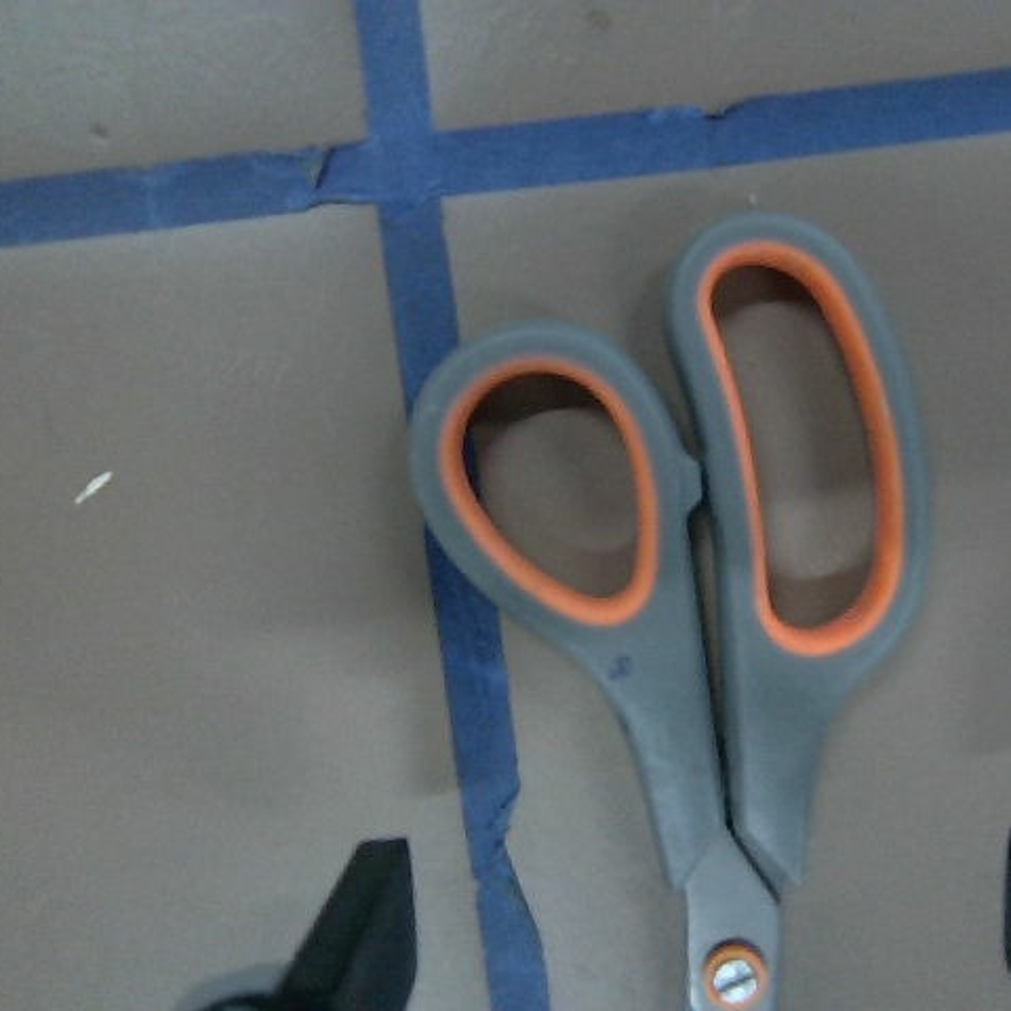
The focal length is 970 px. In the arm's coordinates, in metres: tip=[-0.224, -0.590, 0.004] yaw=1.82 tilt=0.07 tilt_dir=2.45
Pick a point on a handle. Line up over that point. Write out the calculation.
Handle: pixel (786, 672)
Where the gripper would land: (704, 865)
Offset right in the image ≈ 0.013 m
Offset up in the image ≈ 0.032 m
Image right, in the arm's axes = (cos(yaw), sin(yaw)) = (cos(1.82), sin(1.82)) = (-0.247, 0.969)
Image up, in the arm's axes = (-sin(yaw), cos(yaw)) = (-0.969, -0.247)
Move = offset right · image right + offset up · image up = 0.013 · (-0.247, 0.969) + 0.032 · (-0.969, -0.247) = (-0.034, 0.005) m
Goal = tip + move = (-0.224, -0.590) + (-0.034, 0.005) = (-0.258, -0.585) m
Distance to move = √((-0.034)² + 0.005²) = 0.034 m
Lined up to begin with (within 0.02 m)? 0.034 ≥ 0.02, so no
